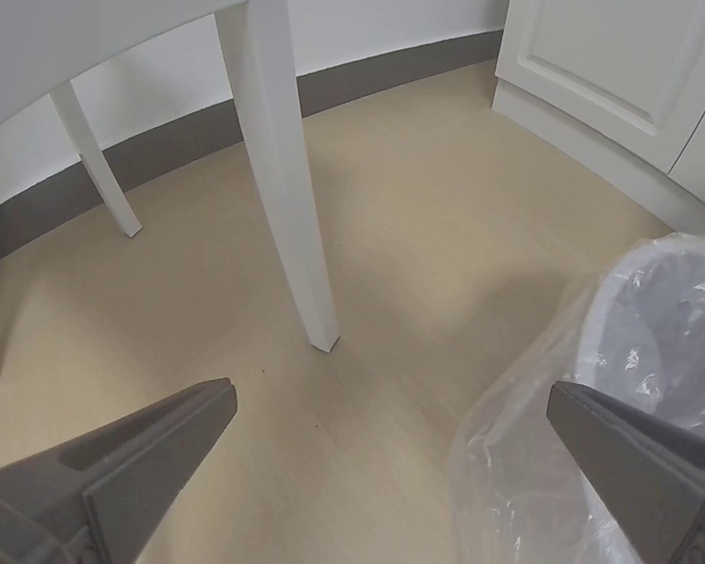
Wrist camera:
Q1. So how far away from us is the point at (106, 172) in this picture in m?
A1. Approx. 0.411 m.

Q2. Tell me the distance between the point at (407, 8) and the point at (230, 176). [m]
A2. Approx. 0.524 m.

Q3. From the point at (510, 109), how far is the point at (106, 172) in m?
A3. Approx. 0.762 m.

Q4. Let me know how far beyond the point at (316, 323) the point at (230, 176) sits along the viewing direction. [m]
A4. Approx. 0.236 m.

